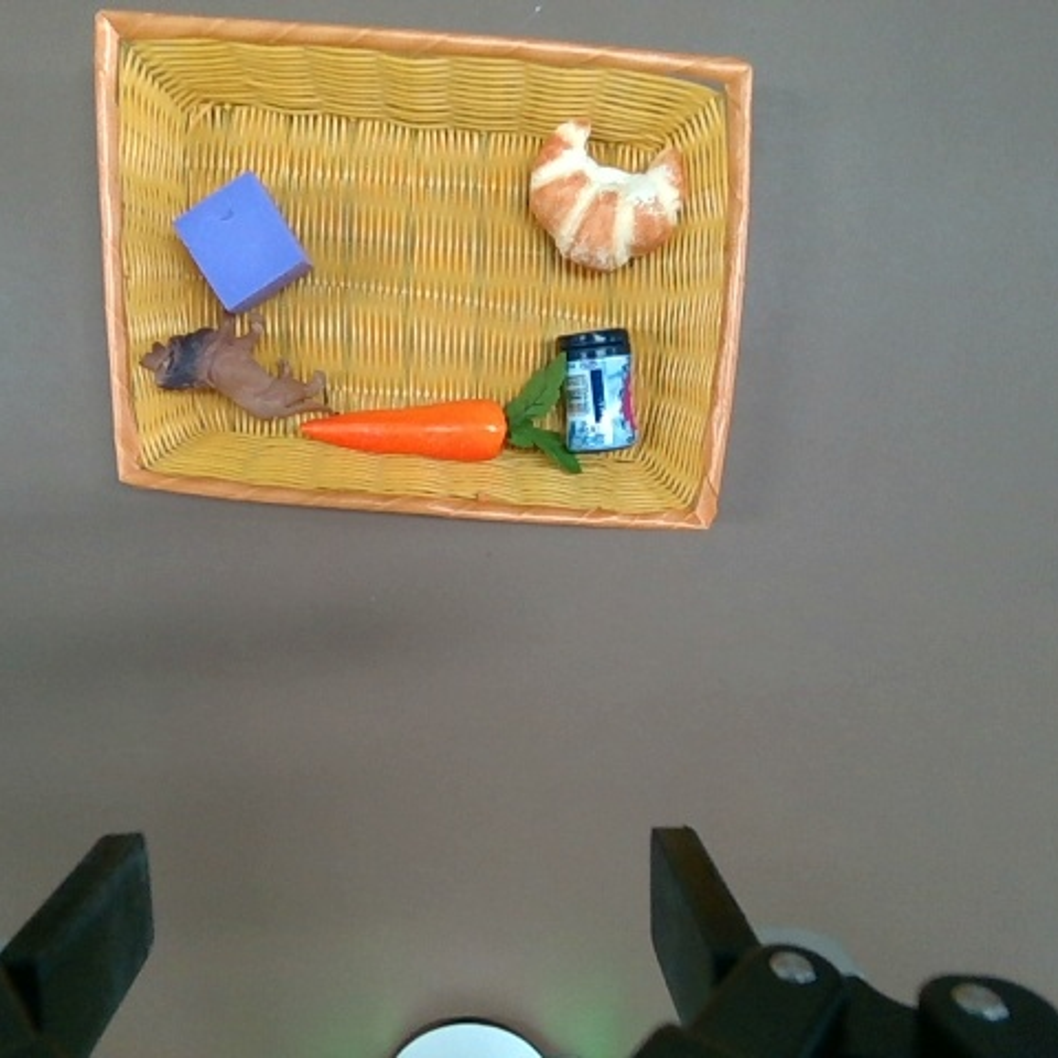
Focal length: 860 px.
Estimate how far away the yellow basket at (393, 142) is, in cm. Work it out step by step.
Actual size ≈ 39.4 cm
Edge pixels: (105, 251), (741, 295)
Apparent size = √((741 - 105)² + (295 - 251)²) = 638 px
Distance = focal length × actual size / apparent size = 860 × 39.4 / 638 = 53.1 cm
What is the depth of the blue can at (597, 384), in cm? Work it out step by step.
Actual size ≈ 7.9 cm
Edge pixels: (592, 330), (605, 451)
Apparent size = √((605 - 592)² + (451 - 330)²) = 122 px
Distance = focal length × actual size / apparent size = 860 × 7.9 / 122 = 55.7 cm
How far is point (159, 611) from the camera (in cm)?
63.9
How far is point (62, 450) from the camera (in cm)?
61.7
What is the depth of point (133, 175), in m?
0.53
